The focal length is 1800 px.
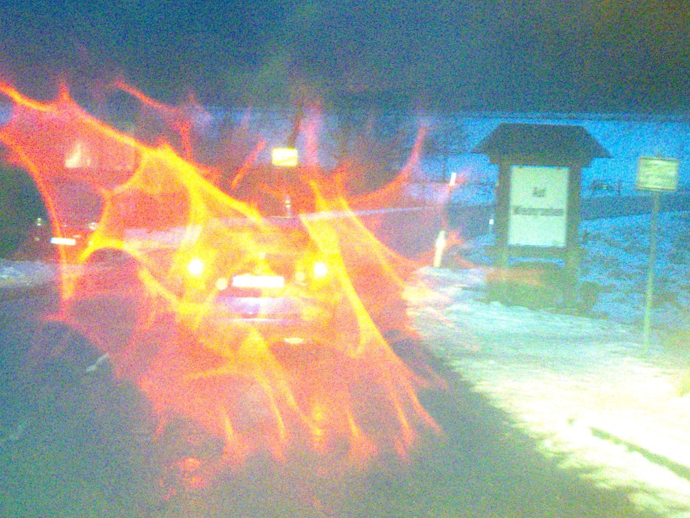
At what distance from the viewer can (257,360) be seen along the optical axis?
1804 centimetres

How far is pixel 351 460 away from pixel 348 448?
685 millimetres

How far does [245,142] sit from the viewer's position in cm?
6832

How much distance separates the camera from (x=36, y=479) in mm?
10491

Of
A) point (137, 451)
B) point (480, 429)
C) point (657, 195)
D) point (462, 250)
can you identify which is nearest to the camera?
point (137, 451)

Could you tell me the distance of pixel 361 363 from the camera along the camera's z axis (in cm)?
1814

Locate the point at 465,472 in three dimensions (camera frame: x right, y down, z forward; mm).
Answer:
(721, 1271, 10799)

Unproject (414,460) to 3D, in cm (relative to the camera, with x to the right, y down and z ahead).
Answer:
(43, 125, 1126)

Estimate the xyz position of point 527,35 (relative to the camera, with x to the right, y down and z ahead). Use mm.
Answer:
(2082, -2535, 20557)

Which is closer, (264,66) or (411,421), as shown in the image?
(411,421)

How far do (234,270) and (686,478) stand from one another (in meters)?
8.38

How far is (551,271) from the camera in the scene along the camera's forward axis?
2767 centimetres

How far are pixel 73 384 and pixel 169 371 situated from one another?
1636mm

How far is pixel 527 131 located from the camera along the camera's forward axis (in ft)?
91.8

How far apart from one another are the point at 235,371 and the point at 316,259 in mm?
1388

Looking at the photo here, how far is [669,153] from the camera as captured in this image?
62.7ft

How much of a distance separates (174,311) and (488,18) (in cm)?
494

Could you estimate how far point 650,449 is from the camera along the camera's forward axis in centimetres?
1132

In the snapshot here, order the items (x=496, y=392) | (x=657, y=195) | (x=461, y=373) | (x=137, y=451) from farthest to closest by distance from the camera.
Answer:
1. (x=657, y=195)
2. (x=461, y=373)
3. (x=496, y=392)
4. (x=137, y=451)

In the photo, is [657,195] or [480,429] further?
[657,195]

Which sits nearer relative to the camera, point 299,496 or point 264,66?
point 299,496

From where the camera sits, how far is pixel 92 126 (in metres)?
47.0

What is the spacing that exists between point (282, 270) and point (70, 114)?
29687mm
